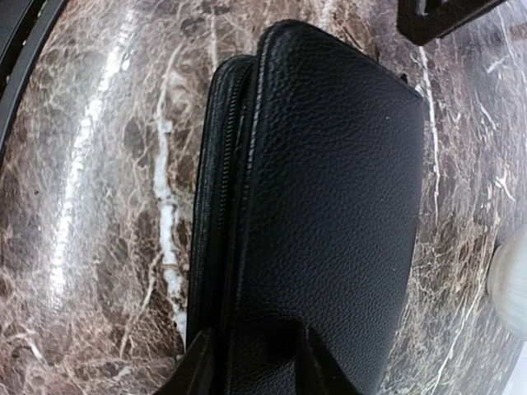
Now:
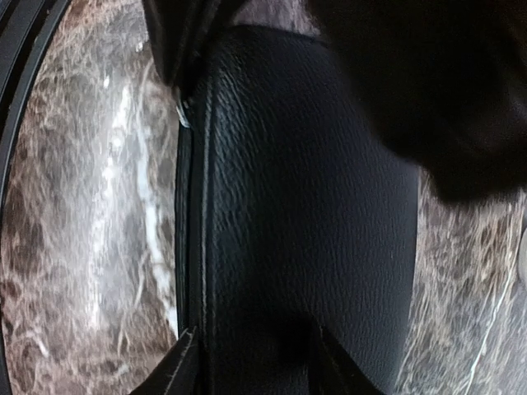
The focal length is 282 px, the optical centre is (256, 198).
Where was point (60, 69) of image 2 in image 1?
[72, 42]
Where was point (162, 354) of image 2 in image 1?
[166, 355]
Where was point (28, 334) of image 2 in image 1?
[19, 334]
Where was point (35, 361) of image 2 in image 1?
[26, 363]
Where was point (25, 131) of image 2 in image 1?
[26, 108]
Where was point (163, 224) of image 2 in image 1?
[178, 225]
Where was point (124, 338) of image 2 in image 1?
[128, 340]
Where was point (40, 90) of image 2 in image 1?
[47, 62]
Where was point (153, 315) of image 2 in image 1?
[161, 317]
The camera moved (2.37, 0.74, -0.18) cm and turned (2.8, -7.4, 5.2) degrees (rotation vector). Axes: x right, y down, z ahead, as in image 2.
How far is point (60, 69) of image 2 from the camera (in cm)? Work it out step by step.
In image 1: (72, 42)
Lens distortion: too large to triangulate
Depth by eye ≈ 10.4 cm
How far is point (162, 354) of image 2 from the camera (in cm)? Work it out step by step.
In image 1: (166, 355)
Lens distortion: too large to triangulate
Depth by eye ≈ 11.1 cm
